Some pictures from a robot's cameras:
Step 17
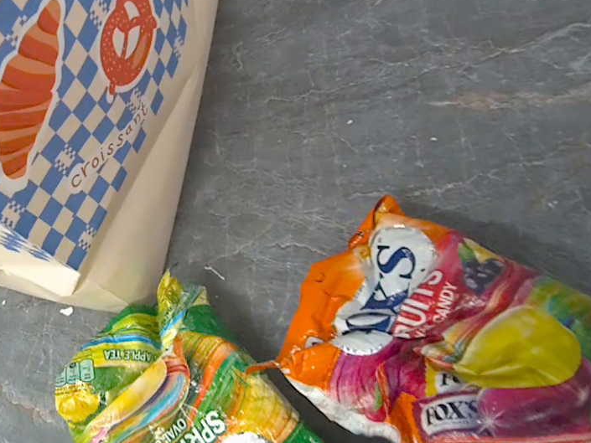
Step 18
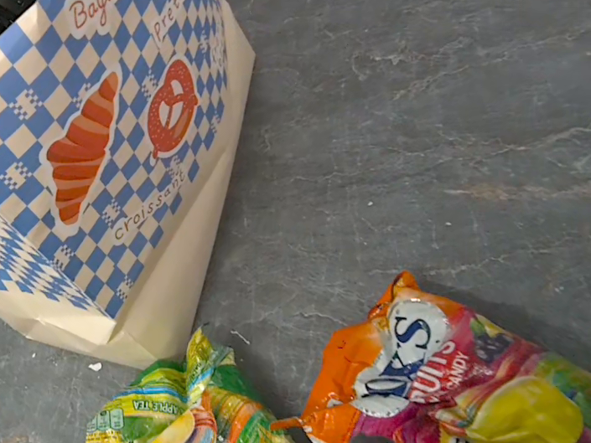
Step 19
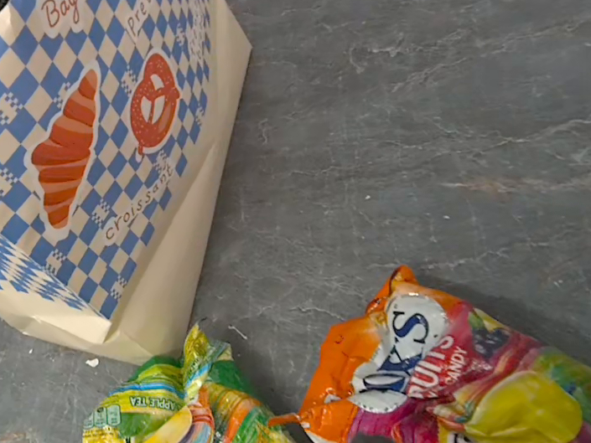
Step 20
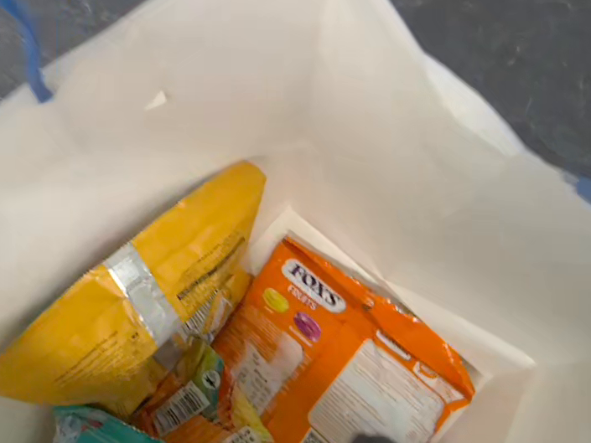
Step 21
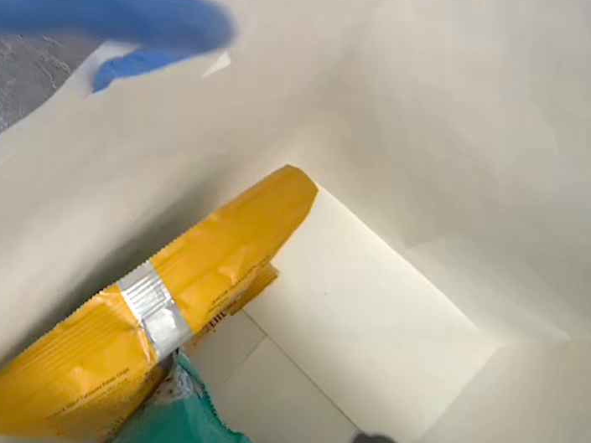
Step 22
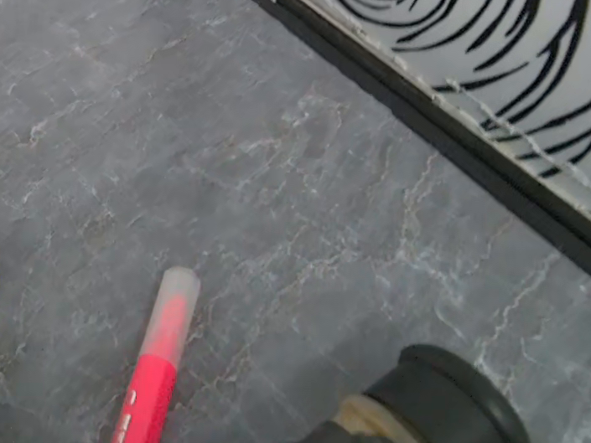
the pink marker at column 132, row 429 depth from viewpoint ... 20 cm
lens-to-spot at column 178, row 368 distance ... 22 cm
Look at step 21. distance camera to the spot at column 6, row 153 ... 12 cm
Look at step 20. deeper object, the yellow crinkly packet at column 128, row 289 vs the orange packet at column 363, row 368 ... The orange packet
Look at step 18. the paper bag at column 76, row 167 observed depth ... 25 cm
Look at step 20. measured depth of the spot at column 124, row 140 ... 21 cm
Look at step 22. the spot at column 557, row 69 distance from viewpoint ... 31 cm
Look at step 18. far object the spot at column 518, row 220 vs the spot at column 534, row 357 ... The spot at column 518, row 220
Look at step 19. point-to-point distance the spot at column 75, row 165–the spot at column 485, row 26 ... 33 cm
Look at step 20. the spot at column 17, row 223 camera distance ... 20 cm
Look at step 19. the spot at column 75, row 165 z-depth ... 26 cm
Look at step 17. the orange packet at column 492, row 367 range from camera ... 28 cm
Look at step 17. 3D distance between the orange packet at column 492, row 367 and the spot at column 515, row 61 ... 17 cm
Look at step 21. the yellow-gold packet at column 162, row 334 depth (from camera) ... 23 cm
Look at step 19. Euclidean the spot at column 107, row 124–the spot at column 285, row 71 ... 25 cm
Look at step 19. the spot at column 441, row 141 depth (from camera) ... 43 cm
